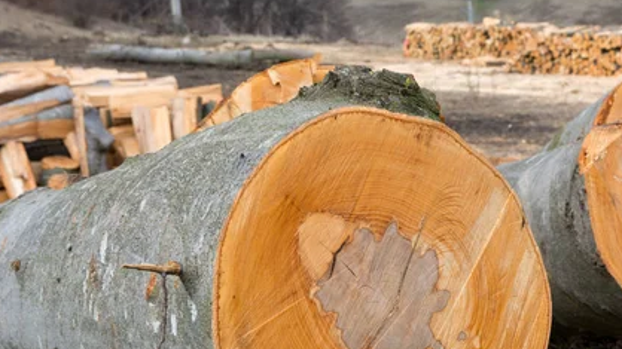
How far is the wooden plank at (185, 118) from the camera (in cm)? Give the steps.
Endpoints: (180, 96), (180, 138)
Physical span ~ 27.7 cm
Span in the image = 138 - 96 = 42 px
Focal length ~ 870 px
Depth = focal length * physical span / span in the image = 870 * 27.7 / 42 = 573.8 cm
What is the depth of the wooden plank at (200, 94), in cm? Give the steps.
Endpoints: (177, 94), (222, 89)
Physical span ~ 32.3 cm
Span in the image = sqrt((222 - 177)**2 + (94 - 89)**2) = 45 px
Depth = focal length * physical span / span in the image = 870 * 32.3 / 45 = 624.5 cm
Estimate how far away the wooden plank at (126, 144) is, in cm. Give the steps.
Endpoints: (118, 125), (129, 158)
Physical span ~ 22.9 cm
Span in the image = sqrt((129 - 118)**2 + (158 - 125)**2) = 35 px
Depth = focal length * physical span / span in the image = 870 * 22.9 / 35 = 569.2 cm
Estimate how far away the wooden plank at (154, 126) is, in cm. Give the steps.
Endpoints: (151, 105), (151, 152)
Physical span ~ 30.4 cm
Span in the image = 152 - 105 = 47 px
Depth = focal length * physical span / span in the image = 870 * 30.4 / 47 = 562.7 cm
